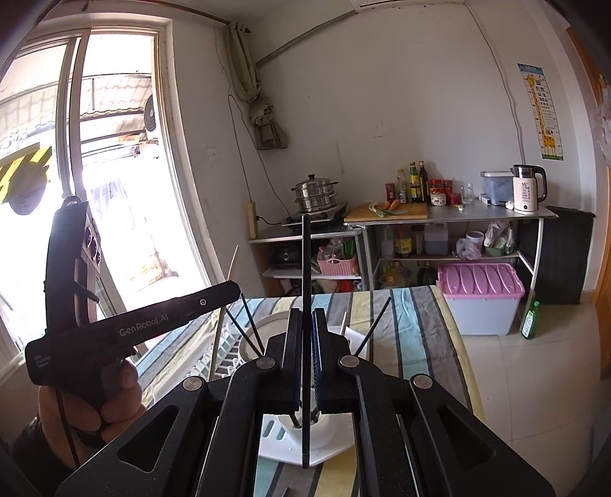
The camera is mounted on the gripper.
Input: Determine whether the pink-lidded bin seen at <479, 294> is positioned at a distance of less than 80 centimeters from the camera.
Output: No
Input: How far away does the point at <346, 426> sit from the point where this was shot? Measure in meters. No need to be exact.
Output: Roughly 0.25 meters from the viewpoint.
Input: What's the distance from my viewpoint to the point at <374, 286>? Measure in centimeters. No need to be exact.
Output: About 133 centimeters.
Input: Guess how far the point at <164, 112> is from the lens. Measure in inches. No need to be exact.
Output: Close to 39 inches.
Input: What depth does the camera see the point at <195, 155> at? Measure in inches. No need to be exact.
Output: I'd say 45 inches.
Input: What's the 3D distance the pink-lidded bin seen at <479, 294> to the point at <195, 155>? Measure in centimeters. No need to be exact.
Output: Around 172 centimeters.
